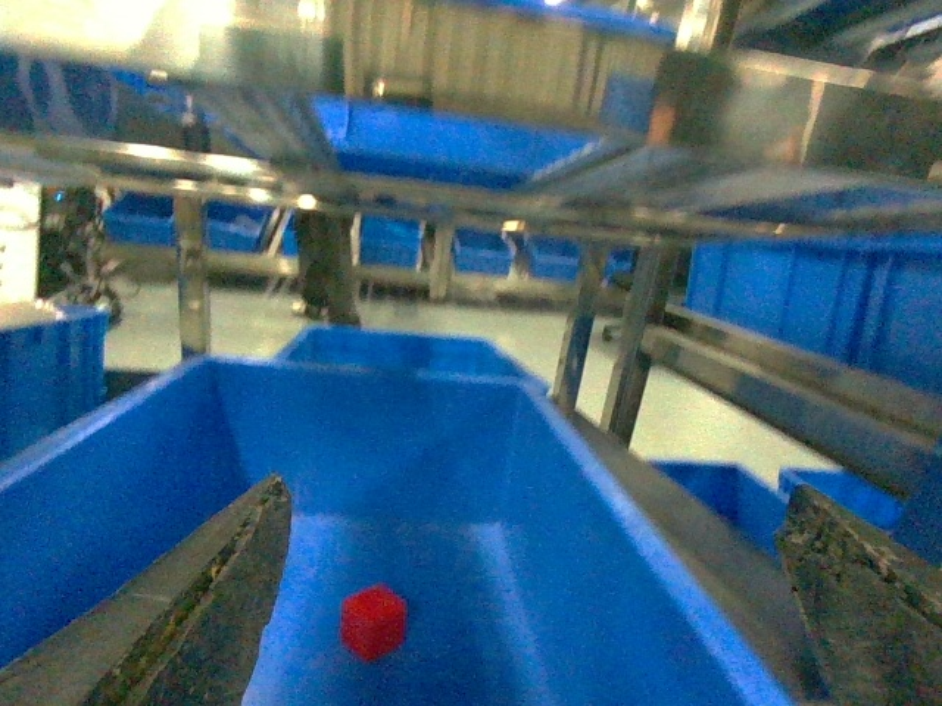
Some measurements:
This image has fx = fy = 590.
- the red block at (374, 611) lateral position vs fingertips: 3.7in left
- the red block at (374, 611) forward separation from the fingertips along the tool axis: 8.3in
